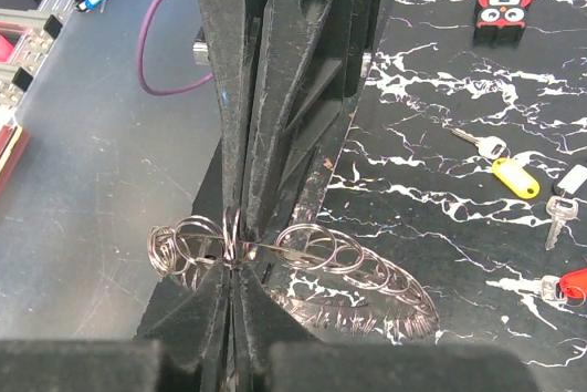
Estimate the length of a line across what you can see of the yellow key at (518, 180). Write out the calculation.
Physical span ≈ 4.9 cm
Edge pixels: (498, 160), (534, 197)
Span in the image = sqrt((534 - 498)^2 + (197 - 160)^2) = 52 px
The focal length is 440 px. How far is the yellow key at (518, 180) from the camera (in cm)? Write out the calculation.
Depth = focal length * physical span / span in the image = 440 * 4.9 / 52 = 41.5 cm
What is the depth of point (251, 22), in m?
0.14
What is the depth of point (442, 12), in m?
0.52
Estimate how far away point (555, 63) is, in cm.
45.3
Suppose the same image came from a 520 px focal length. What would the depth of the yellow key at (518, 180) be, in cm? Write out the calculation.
Depth = focal length * physical span / span in the image = 520 * 4.9 / 52 = 49.0 cm
